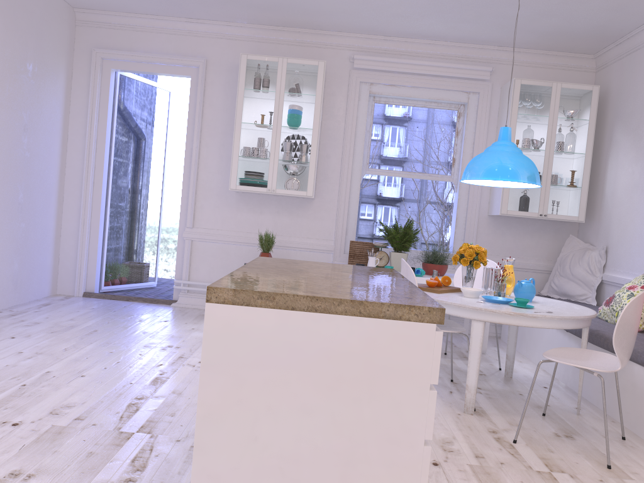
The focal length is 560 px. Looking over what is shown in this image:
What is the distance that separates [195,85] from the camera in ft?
18.9

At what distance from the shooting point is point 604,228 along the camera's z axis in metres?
5.23

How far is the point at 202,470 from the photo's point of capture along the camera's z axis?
1.54m

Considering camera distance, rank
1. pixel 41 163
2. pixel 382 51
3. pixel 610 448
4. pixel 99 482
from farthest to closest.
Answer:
pixel 382 51 > pixel 41 163 > pixel 610 448 > pixel 99 482

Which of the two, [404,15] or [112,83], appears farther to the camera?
[112,83]

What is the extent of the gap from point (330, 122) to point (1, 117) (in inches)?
117

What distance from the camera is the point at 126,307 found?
5.45 m

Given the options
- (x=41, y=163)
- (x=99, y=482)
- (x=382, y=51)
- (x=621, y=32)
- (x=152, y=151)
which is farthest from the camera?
(x=152, y=151)

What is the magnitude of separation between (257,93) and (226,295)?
4.14 metres

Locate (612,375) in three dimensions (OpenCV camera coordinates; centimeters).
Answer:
(180, 83, 346)

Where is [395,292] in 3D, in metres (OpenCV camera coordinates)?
(0.23, 0.16, 1.78)

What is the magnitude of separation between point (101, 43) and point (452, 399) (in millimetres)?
4855

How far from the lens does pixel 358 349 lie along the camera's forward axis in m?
1.53

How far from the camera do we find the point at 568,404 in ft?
11.8

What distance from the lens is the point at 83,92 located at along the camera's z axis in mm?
5745

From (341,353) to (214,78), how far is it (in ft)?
15.7

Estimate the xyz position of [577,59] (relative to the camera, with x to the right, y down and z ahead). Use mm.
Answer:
(2586, -1847, 5656)

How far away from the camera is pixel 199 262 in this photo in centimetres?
581

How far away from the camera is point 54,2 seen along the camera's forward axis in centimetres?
526

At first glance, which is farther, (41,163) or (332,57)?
(332,57)

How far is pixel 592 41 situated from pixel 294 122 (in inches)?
114

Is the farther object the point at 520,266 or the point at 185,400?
the point at 520,266

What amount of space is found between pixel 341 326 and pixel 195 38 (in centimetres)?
497
